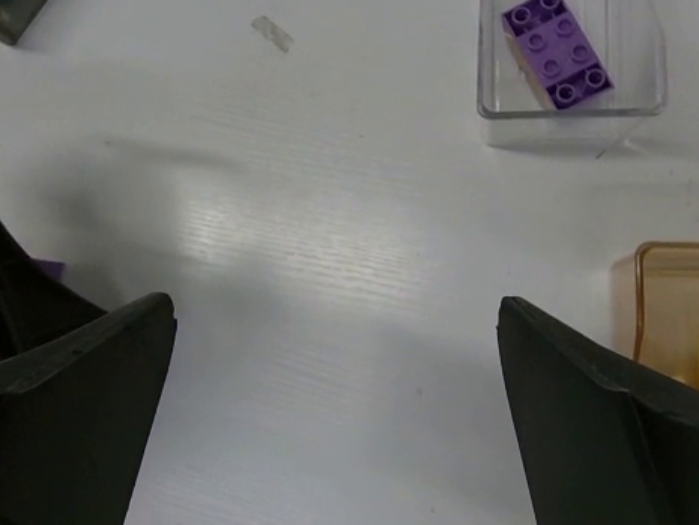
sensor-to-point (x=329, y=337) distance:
13.2 inches.
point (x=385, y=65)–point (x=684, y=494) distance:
12.1 inches.
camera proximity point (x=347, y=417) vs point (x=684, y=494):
Point (x=684, y=494).
